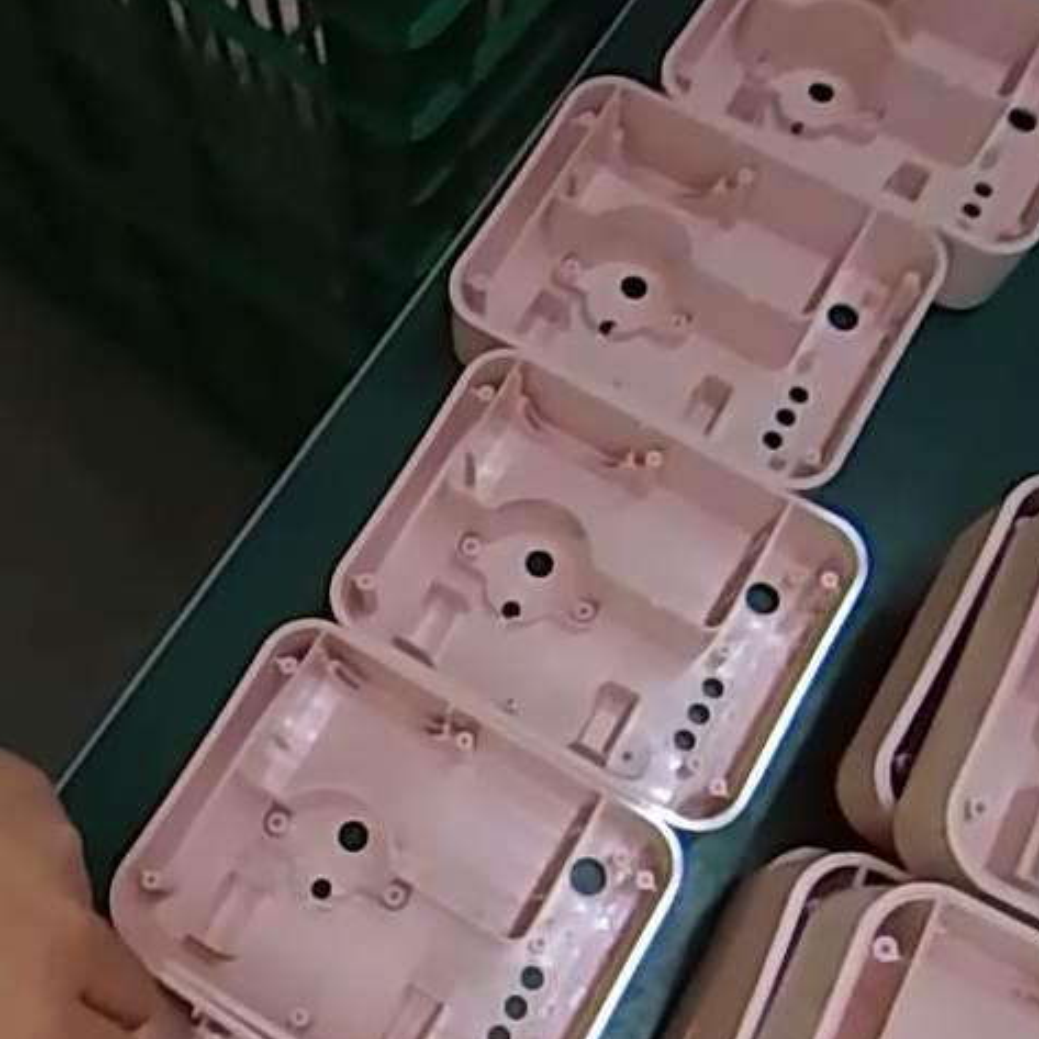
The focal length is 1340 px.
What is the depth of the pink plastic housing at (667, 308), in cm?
42.7
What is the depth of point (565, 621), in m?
0.374
